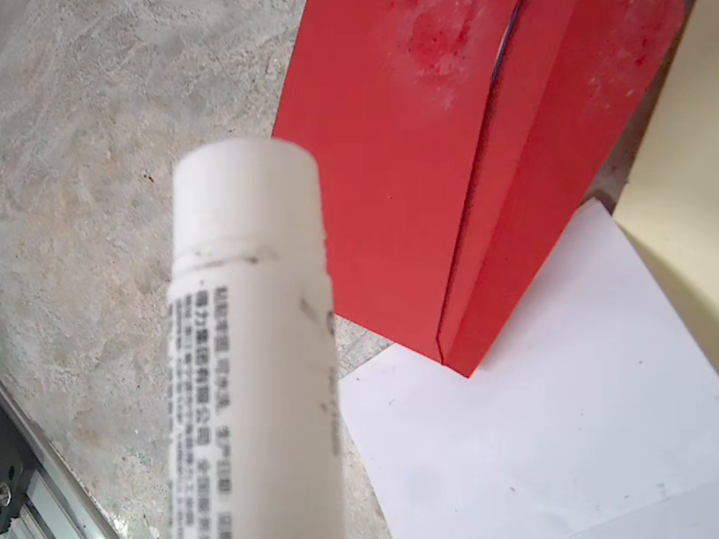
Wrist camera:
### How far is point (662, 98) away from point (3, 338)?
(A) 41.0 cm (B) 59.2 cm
A

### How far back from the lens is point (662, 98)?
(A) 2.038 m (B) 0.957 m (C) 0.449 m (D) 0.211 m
D

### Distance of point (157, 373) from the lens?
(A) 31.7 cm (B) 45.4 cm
A

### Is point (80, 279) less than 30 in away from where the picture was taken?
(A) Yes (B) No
A

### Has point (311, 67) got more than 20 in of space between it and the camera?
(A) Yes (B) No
B

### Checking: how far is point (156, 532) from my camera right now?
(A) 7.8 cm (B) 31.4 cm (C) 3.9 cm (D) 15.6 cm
B

